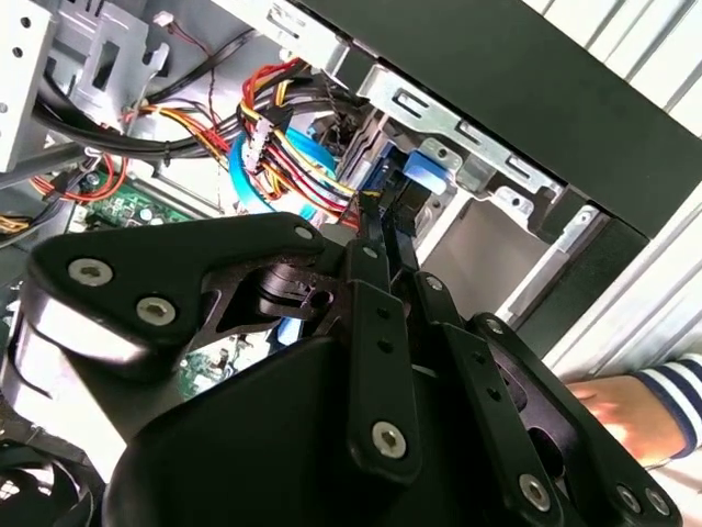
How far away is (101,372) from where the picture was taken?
0.07m

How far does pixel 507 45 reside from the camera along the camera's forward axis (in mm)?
136

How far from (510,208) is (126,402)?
0.15 m

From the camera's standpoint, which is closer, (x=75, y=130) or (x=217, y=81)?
(x=75, y=130)

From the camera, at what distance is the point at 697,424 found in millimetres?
370

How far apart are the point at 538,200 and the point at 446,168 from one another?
0.04 metres

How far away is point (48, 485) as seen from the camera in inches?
12.91

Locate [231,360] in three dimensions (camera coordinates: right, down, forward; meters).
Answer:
(-0.100, 0.085, 0.369)

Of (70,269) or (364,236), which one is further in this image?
(364,236)

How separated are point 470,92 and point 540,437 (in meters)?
0.10

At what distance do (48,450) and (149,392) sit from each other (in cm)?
36.9

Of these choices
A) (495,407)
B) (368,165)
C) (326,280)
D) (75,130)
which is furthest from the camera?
(75,130)

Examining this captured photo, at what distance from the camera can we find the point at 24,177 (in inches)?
8.90

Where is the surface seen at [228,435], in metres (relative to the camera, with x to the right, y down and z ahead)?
(-0.017, 0.025, 0.062)

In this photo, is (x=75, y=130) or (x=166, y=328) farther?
(x=75, y=130)

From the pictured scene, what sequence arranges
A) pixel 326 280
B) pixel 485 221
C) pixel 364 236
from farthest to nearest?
pixel 485 221
pixel 364 236
pixel 326 280

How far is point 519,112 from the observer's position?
0.472ft

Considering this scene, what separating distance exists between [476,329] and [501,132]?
0.232 feet

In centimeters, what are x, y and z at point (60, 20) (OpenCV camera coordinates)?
(-18.1, -15.1, 26.9)

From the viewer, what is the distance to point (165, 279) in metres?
0.08

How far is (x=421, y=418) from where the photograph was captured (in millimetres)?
80

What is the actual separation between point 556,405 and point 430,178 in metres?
0.09

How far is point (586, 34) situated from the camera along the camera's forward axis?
29.1cm
